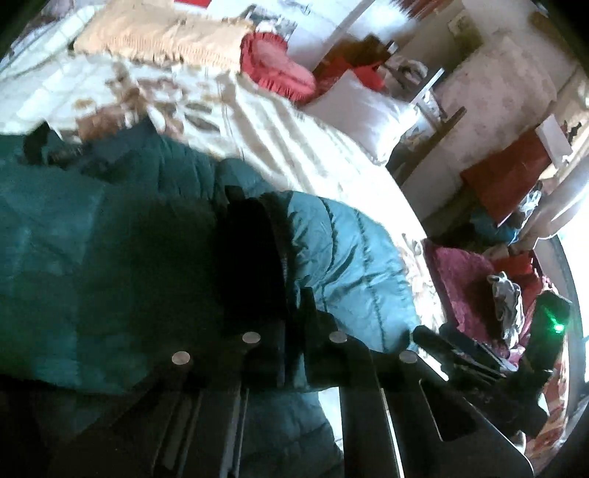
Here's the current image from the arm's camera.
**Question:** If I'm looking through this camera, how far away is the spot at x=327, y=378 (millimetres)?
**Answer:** around 66 mm

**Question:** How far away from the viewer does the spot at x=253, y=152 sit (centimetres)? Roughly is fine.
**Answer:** around 31 cm

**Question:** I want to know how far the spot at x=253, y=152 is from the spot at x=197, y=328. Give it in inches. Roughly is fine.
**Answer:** around 11 in

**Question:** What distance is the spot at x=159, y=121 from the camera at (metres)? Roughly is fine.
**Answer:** around 0.23 m

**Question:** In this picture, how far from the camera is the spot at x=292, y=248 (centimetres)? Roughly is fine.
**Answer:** around 13 cm

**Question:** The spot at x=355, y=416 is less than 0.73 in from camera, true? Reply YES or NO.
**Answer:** NO

